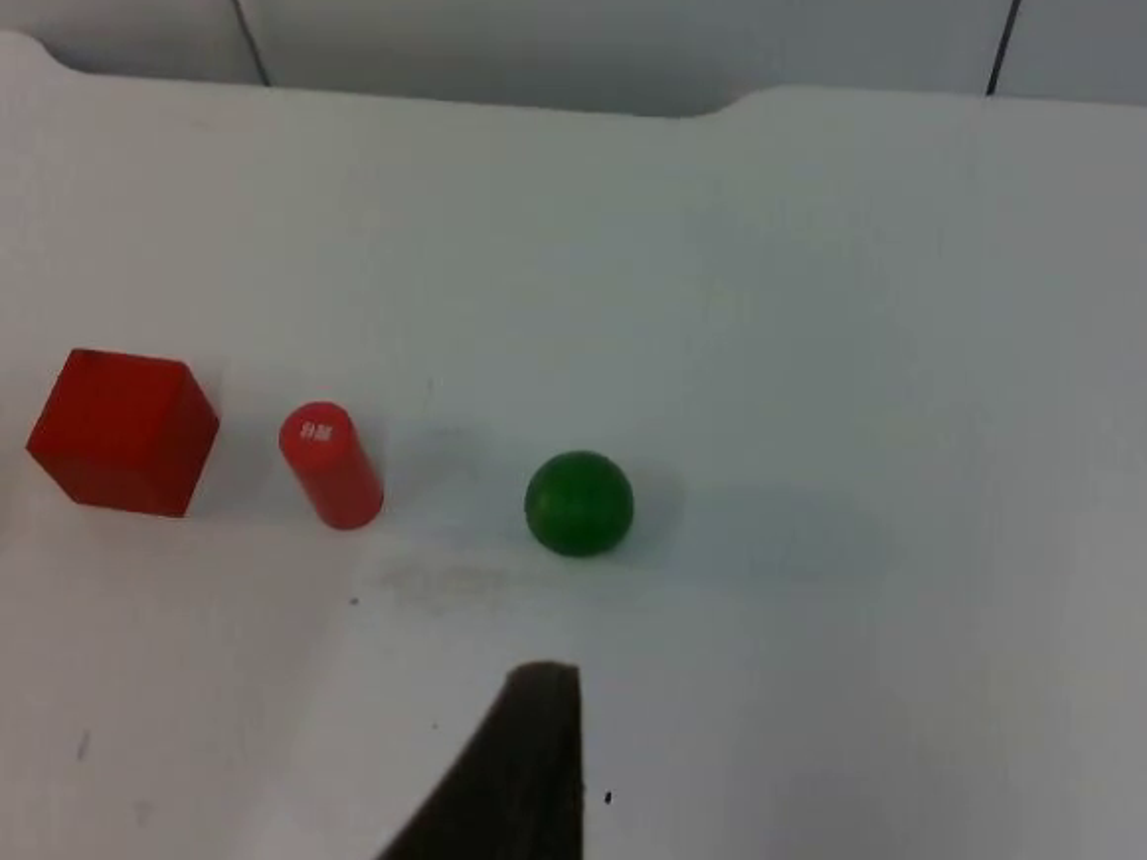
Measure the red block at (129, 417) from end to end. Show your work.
True span ~ 6.9 cm
Edge pixels: (96, 505), (152, 359)
Span in the image = sqrt((152 - 96)**2 + (505 - 359)**2) = 156 px
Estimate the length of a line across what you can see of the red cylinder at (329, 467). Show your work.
True span ~ 2.6 cm
Edge pixels: (301, 482), (363, 451)
Span in the image = sqrt((363 - 301)**2 + (482 - 451)**2) = 69 px
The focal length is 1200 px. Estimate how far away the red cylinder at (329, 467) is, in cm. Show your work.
Depth = focal length * true span / span in the image = 1200 * 2.6 / 69 = 45.2 cm
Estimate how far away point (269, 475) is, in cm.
52.8
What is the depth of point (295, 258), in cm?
59.0
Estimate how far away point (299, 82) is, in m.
0.690
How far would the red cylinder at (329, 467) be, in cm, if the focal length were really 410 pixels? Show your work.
Depth = focal length * true span / span in the image = 410 * 2.6 / 69 = 15.4 cm
